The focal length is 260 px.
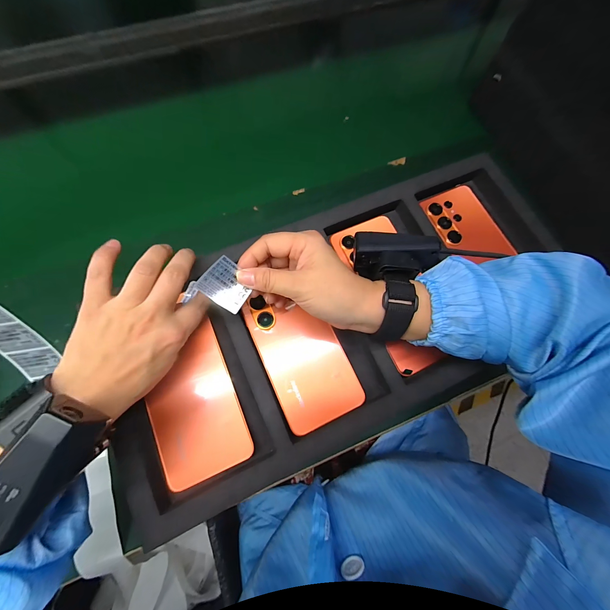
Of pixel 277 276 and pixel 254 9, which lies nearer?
pixel 277 276

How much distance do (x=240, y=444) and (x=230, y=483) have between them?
0.096ft

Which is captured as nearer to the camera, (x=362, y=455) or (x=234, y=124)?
(x=362, y=455)

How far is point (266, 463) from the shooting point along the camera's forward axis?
0.743 feet

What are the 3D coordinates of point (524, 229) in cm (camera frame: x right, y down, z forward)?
(25.6, -8.9, 30.8)

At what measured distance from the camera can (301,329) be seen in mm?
271

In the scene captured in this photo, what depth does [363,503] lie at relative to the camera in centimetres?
25.8

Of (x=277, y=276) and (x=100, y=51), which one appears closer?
(x=277, y=276)

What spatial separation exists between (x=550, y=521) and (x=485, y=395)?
101.5 centimetres

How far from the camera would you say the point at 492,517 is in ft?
0.573

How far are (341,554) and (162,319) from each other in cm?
25.2

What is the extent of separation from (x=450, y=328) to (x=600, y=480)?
0.119 meters

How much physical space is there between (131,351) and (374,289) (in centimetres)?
19.3

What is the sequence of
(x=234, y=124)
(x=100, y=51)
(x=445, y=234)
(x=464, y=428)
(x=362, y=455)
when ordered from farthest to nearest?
1. (x=464, y=428)
2. (x=100, y=51)
3. (x=234, y=124)
4. (x=362, y=455)
5. (x=445, y=234)

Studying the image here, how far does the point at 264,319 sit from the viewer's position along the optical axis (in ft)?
0.879

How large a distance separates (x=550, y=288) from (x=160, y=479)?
0.349 metres

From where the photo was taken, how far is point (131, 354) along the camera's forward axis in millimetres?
198

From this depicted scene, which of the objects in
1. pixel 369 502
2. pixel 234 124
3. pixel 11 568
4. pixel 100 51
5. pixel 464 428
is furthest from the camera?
pixel 464 428

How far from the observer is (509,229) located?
0.315 metres

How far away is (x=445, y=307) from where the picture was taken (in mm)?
207

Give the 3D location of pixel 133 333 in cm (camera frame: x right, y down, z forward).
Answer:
(-12.8, 2.1, 19.9)

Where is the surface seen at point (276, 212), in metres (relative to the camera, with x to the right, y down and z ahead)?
(-0.047, -0.149, 0.428)

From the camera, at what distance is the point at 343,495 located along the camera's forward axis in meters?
0.275
